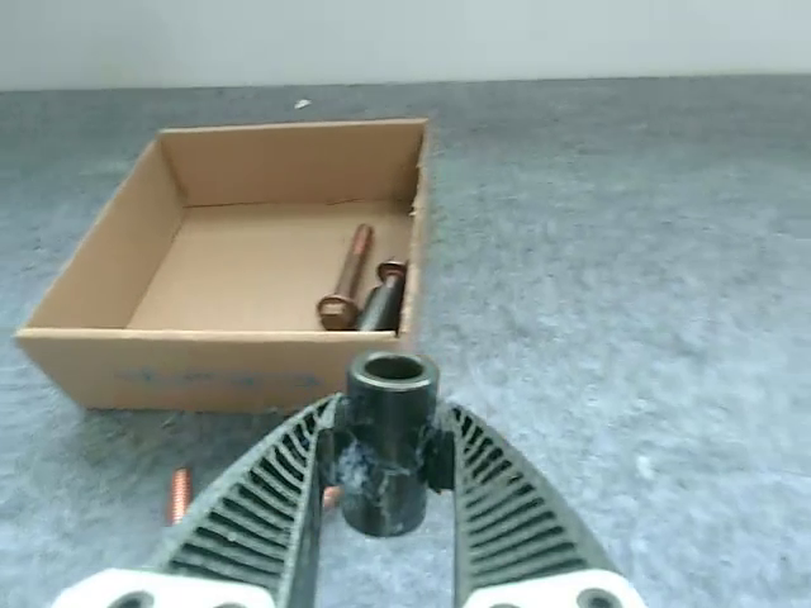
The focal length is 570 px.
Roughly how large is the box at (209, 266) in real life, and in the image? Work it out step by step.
Real span ≈ 15.9 cm
Edges: (64, 269), (421, 264)
Span in pixels = √((421 − 64)² + (269 − 264)²) = 357 px
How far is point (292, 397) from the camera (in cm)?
24.7
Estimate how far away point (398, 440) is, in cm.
10.9
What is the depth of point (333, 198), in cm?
35.2
